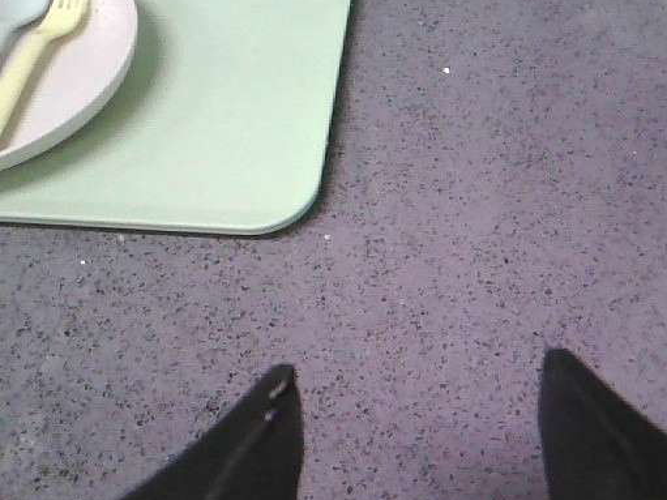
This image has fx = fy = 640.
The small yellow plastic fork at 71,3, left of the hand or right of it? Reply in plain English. The side of the gripper that the small yellow plastic fork at 71,3 is on is the left.
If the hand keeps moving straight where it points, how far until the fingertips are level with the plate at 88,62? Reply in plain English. Only counting the approach direction, the plate at 88,62 is forward of the fingertip plane by 0.319 meters.
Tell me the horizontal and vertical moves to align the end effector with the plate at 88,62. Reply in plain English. Lining up the fingers on the plate at 88,62 means moving them 0.211 meters to the left and 0.026 meters up.
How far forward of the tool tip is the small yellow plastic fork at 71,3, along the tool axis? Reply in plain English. In the gripper's forward direction, the gap from the tips to the small yellow plastic fork at 71,3 measures 0.358 meters.
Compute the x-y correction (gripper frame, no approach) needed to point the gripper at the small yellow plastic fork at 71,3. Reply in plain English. The sideways and vertical offset from the gripper's axis to the small yellow plastic fork at 71,3 is 0.234 meters to the left and 0.060 meters up.
